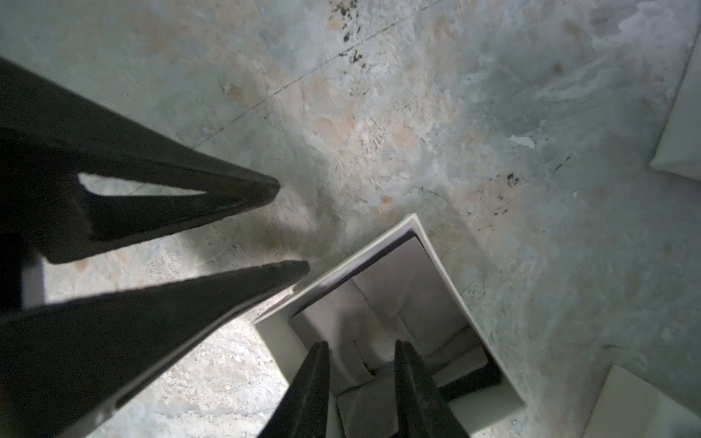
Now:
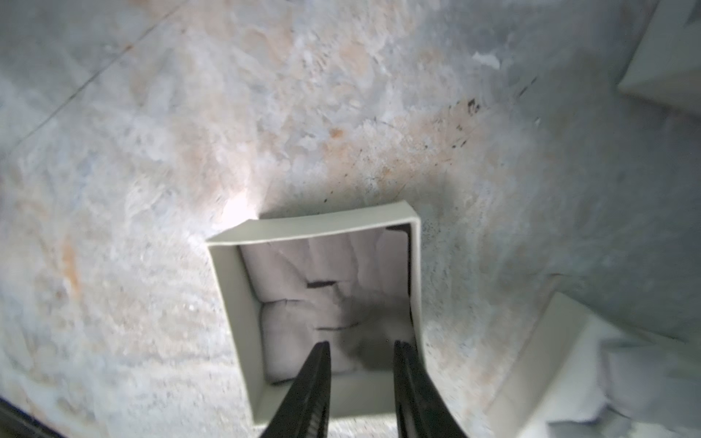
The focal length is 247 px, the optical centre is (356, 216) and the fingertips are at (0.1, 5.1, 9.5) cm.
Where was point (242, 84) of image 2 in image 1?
[309, 158]
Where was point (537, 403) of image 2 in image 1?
out of view
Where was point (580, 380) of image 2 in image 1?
out of view
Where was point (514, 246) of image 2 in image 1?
[563, 312]
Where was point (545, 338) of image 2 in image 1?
[608, 420]
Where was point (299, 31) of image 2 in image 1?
[359, 118]
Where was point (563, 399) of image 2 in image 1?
out of view
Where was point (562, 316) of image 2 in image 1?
[626, 395]
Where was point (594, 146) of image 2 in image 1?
[634, 217]
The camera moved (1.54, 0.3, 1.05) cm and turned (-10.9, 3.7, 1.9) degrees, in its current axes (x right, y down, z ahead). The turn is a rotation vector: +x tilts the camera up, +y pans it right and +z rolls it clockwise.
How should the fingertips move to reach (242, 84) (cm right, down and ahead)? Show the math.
Match in image 1: (309, 158)
Lens distortion: small
Without the rotation = (309, 158) rotated by (10.9, -3.7, -1.9) degrees = (286, 106)
Shift in x = 286 - 242 = 44 px
Pixels from centre = 286 - 356 = -70 px
Depth = (focal length · move right - pixels from centre · move ahead) / shift = (247 · 1.54 - (-70) · 1.05) / 44 = (380.38 - (-73.5)) / 44 = 453.88 / 44 = 10.3 cm
Right of the camera ≈ -4.8 cm
Down from the camera ≈ -5.2 cm
Offset = (right, down, depth) - fingertips = (-4.8, -5.2, 10.3) - (0.1, 5.1, 9.5) = (-4.9, -10.3, 0.8) cm
Between the fingers? no
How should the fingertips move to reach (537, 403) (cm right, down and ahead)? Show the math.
Match in image 1: out of view, so can't triangulate
Depth by eye ≈ 10.8 cm
Right of the camera ≈ 7.9 cm
Down from the camera ≈ 7.7 cm
Offset = (right, down, depth) - fingertips = (7.9, 7.7, 10.8) - (0.1, 5.1, 9.5) = (7.8, 2.6, 1.3) cm
Between the fingers? no
